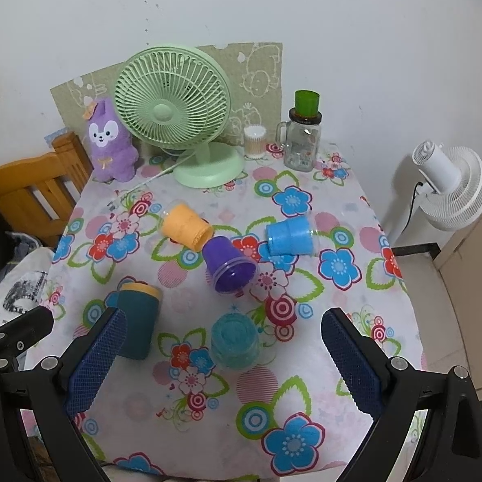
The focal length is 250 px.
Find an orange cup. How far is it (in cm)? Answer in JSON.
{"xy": [181, 223], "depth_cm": 41.9}
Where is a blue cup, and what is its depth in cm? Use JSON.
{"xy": [294, 236], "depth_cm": 38.3}
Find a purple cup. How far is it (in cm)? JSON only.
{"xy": [219, 247], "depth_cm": 38.3}
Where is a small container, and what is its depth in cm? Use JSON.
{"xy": [235, 337], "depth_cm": 27.5}
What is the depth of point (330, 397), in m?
0.277
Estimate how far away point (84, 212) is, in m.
0.557
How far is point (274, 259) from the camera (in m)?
0.425
